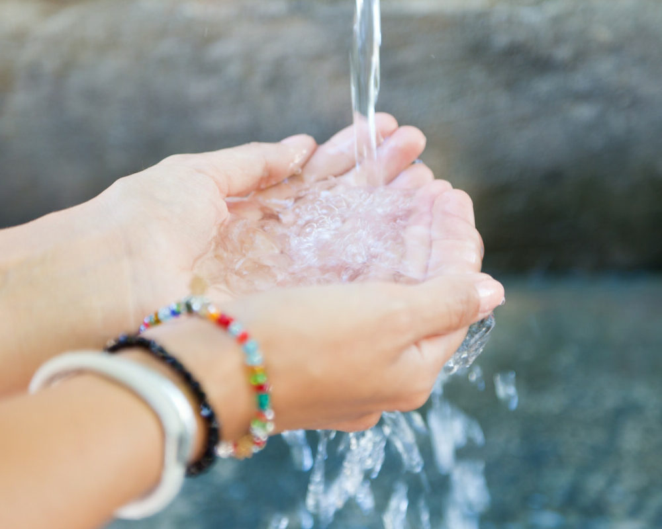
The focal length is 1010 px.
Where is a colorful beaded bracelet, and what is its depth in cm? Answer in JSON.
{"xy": [251, 364], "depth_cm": 36.1}
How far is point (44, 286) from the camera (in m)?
0.453
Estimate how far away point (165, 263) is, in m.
0.466
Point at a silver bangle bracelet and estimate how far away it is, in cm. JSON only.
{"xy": [159, 404], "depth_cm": 33.0}
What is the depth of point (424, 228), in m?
0.504
